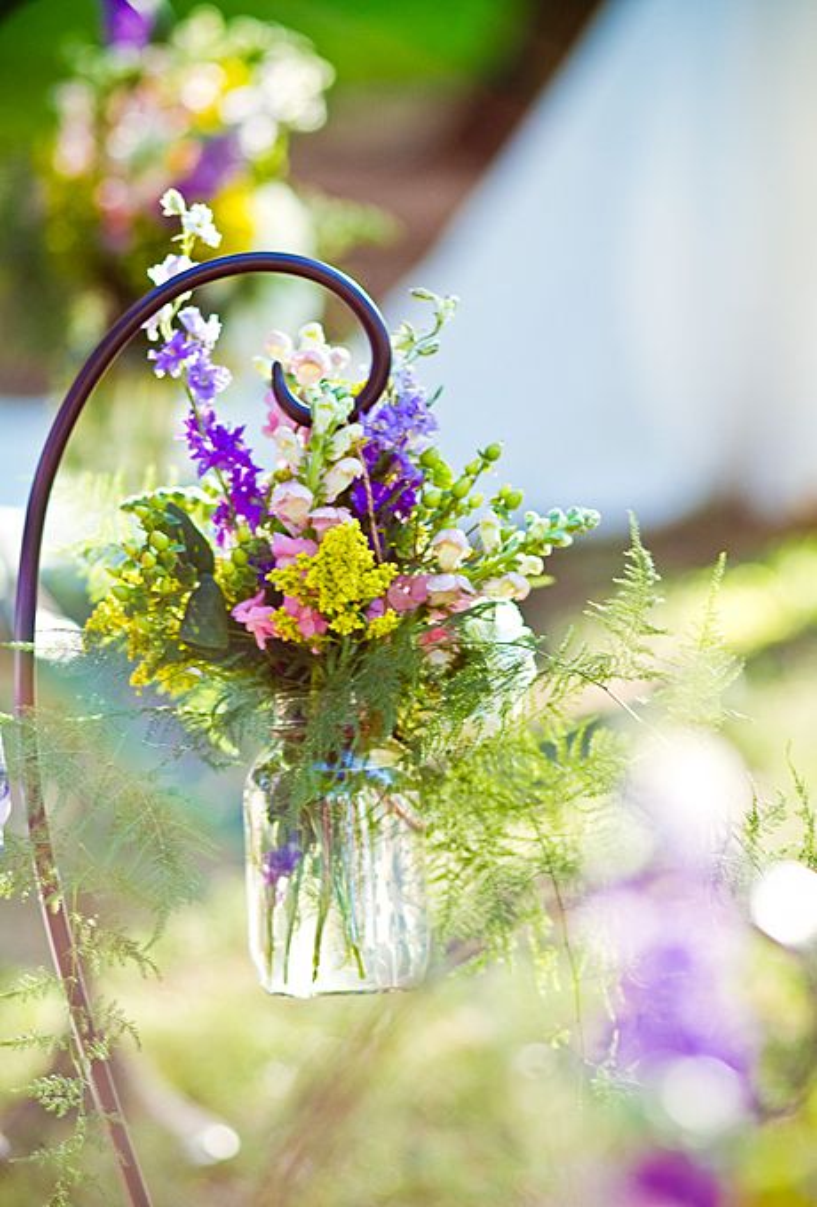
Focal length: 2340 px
Please compute the straight-line distance between the clear glass jar seen at <334, 874> and the flower arrangement seen at <327, 623>. (Unit: inches)
=> 4.7 inches.
Tell me if the flower arrangement seen at <327, 623> is nearer to the camera than 20 inches. Return a boolean.
=> False
What depth does the camera see the surface at <116, 872> at? (Unit: inches)
=> 42.4 inches.
Give me the range from the camera to the surface at <91, 519>. (Unit: inches)
=> 47.0 inches.
Distance of the clear glass jar seen at <334, 874> from the lens? (Unit: inches)
=> 43.6 inches.
Say the depth of the dark metal rod. (Unit: inches)
=> 44.8 inches.
How far back from the lens is the white flower seen at <505, 661>? (Unit: inches)
=> 43.5 inches.
How far from the camera would you say the surface at <155, 313> is? (Unit: inches)
=> 44.5 inches.
